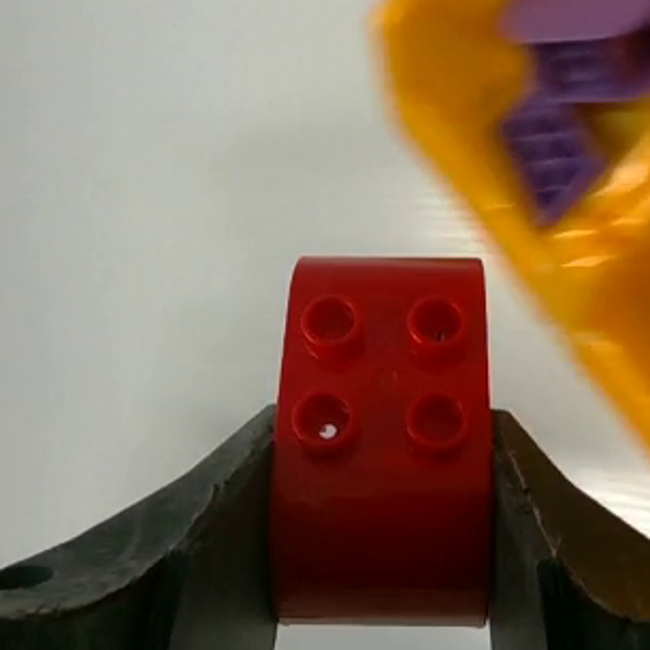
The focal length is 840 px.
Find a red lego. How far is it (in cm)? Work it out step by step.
Location: (384, 391)
Edge pixels: (381, 261), (381, 621)
Size in the image = 621 − 261 = 360 px
Real size ≈ 5.6 cm
Depth = focal length × real size / size in the image = 840 × 5.6 / 360 = 13.1 cm
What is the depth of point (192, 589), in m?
0.081
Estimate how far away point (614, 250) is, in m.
0.252
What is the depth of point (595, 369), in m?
0.296
